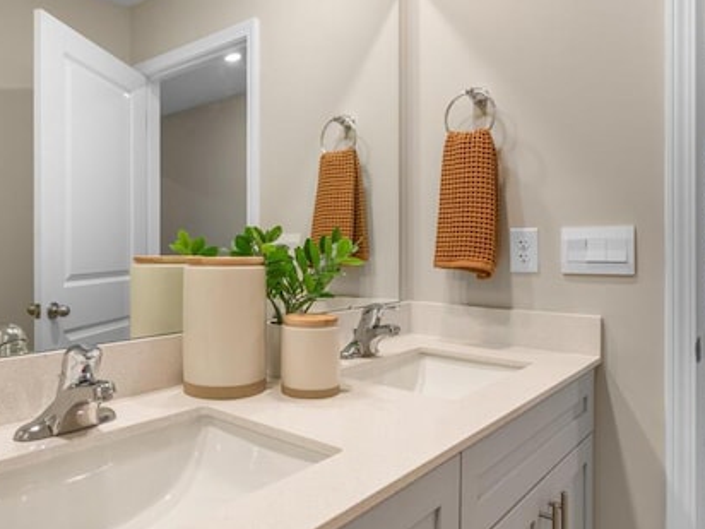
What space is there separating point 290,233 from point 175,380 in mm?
488

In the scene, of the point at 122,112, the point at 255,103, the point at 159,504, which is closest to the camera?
the point at 159,504

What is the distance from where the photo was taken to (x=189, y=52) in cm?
102

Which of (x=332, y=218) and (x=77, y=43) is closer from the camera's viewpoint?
(x=77, y=43)

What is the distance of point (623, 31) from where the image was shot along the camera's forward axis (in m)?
1.29

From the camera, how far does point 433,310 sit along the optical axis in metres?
1.56

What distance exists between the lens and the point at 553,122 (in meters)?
1.37

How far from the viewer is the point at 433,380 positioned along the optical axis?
1.39m

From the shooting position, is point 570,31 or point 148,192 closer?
point 148,192

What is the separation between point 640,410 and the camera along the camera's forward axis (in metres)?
1.27

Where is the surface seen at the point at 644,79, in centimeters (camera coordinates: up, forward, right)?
(41, 127, 64)

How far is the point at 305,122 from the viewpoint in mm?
1381

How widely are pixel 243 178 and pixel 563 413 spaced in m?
0.81

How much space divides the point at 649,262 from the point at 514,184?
13.9 inches

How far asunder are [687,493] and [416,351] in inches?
24.8

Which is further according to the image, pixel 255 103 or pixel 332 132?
pixel 332 132

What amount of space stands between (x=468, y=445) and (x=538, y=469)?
349mm

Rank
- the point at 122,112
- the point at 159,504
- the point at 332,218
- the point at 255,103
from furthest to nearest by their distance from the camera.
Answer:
the point at 332,218 → the point at 255,103 → the point at 122,112 → the point at 159,504

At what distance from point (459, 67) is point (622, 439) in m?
1.00

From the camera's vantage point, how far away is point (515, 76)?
1.41m

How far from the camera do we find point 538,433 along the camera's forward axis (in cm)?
101

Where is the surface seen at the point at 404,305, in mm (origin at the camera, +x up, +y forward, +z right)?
(-116, 1568, 143)

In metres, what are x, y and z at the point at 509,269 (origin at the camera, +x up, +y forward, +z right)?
(-0.01, 1.44, 0.39)
